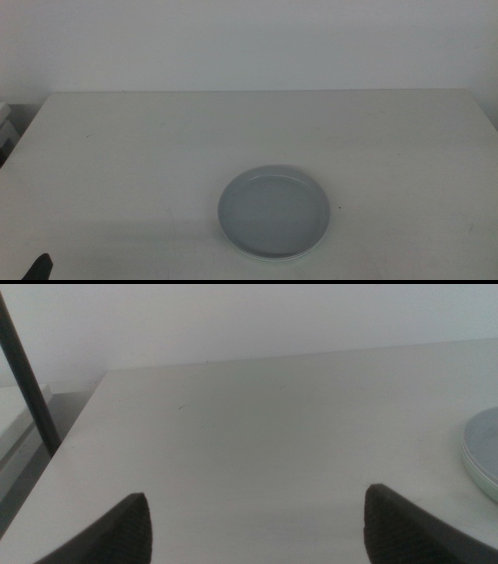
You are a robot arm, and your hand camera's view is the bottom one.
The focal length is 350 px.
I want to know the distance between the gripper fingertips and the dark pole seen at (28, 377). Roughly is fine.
The dark pole seen at (28, 377) sits 373 mm from the gripper's fingertips.
